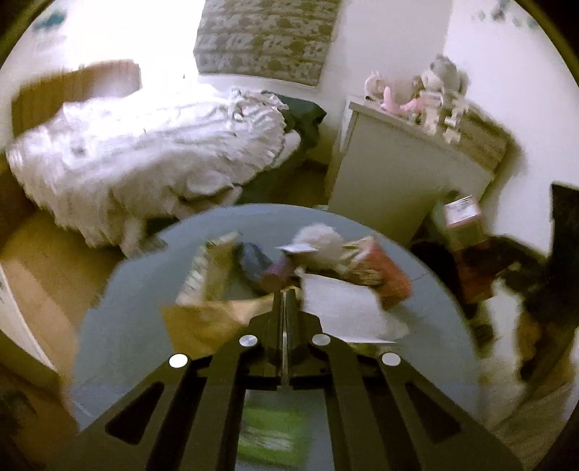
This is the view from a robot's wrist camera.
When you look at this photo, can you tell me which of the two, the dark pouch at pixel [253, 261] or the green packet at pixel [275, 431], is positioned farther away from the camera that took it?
Of the dark pouch at pixel [253, 261] and the green packet at pixel [275, 431], the one with the larger depth is the dark pouch.
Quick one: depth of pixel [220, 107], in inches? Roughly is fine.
The distance from the camera to pixel [220, 107] is 53in.
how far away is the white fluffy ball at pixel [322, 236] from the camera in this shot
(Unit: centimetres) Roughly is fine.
From where the picture was taken, the white fluffy ball at pixel [322, 236] is about 29cm away.
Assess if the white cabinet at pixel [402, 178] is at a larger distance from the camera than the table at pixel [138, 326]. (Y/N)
Y
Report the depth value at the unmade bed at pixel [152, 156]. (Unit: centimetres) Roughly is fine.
Along the camera's viewing axis, the unmade bed at pixel [152, 156] is 44cm out.
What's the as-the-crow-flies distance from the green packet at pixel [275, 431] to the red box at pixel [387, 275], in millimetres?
Straight-line distance, the green packet at pixel [275, 431] to the red box at pixel [387, 275]: 225mm.
